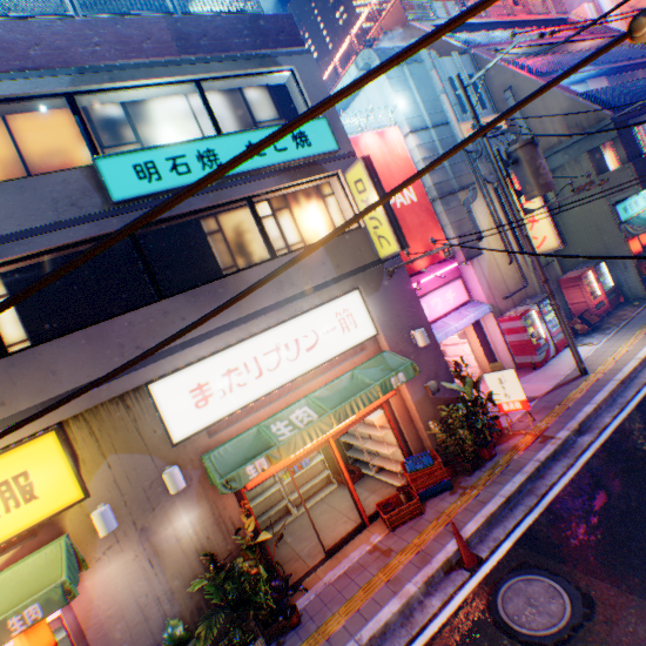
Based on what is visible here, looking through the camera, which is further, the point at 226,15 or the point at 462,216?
the point at 462,216

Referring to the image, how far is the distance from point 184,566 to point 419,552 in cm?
464

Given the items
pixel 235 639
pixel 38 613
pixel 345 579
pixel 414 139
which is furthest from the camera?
pixel 414 139

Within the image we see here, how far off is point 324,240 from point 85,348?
6.54 meters

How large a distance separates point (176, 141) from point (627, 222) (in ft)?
58.1

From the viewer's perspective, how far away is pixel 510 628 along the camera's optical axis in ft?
19.6

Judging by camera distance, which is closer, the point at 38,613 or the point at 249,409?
the point at 38,613

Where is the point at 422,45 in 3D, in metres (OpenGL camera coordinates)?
(0.38, 1.06, -1.41)

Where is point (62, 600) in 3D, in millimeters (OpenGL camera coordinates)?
(-3890, -4133, -5631)

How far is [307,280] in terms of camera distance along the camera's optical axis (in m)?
9.02

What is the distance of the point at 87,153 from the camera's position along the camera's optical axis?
7726 mm

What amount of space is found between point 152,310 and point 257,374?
257 cm

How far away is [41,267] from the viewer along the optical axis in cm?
715

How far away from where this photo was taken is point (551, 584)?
20.9ft

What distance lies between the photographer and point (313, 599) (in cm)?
781

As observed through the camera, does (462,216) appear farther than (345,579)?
Yes

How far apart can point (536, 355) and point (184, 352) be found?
39.7 ft

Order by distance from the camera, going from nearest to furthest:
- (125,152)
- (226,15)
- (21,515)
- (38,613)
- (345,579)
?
(38,613), (21,515), (125,152), (345,579), (226,15)

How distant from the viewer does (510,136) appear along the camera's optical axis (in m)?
15.8

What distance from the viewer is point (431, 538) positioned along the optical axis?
808cm

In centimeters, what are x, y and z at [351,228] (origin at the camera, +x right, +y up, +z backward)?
(79, 267, -1046)

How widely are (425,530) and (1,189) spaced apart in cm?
1070

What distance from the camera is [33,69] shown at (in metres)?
6.93
